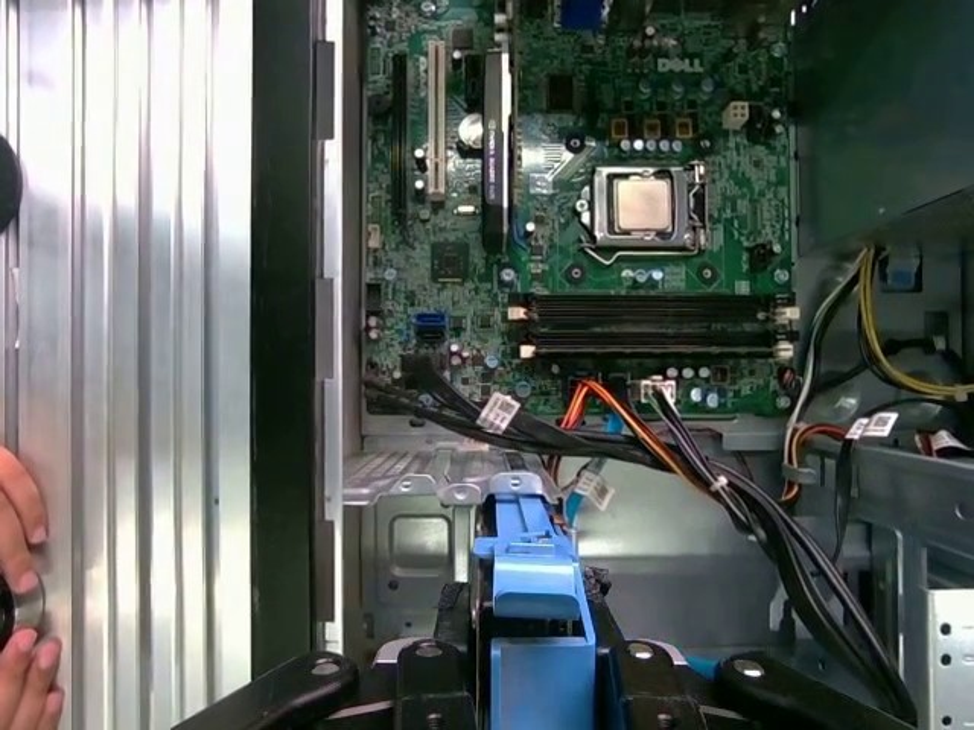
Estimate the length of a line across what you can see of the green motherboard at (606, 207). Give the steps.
Actual size ~ 24.4 cm
Endpoints: (367, 205), (790, 209)
Size in the image = sqrt((790 - 367)**2 + (209 - 205)**2) = 423 px
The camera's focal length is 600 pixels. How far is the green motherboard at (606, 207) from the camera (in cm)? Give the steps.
Depth = focal length * actual size / size in the image = 600 * 24.4 / 423 = 34.6 cm
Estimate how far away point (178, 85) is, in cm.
36.1
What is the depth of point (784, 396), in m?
0.344
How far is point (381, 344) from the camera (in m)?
0.339
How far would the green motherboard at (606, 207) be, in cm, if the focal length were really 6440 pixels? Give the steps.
Depth = focal length * actual size / size in the image = 6440 * 24.4 / 423 = 371.5 cm
